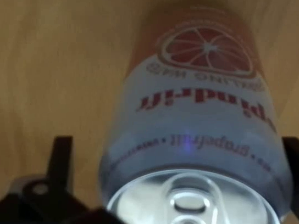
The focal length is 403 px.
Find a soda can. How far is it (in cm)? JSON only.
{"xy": [192, 129], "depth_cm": 12.8}
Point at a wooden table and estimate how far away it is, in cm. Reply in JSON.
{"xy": [5, 47], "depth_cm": 24.4}
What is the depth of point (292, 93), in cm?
23.6
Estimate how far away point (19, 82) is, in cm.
25.8
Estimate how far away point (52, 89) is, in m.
0.259
